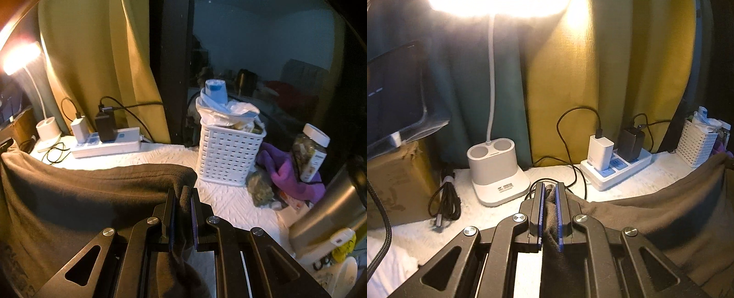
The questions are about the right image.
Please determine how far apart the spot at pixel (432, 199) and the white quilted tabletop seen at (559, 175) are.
Approximately 0.245 metres
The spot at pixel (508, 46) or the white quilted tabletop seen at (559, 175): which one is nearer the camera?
The spot at pixel (508, 46)
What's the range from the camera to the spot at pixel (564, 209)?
Approximately 0.085 metres
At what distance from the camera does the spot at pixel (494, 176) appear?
Approximately 0.274 metres
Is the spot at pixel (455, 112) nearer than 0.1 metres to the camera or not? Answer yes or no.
No
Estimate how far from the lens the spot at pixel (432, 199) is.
Approximately 0.185 metres
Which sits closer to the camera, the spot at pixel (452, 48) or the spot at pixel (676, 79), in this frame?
The spot at pixel (452, 48)
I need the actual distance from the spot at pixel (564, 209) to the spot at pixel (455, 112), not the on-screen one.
Approximately 0.244 metres
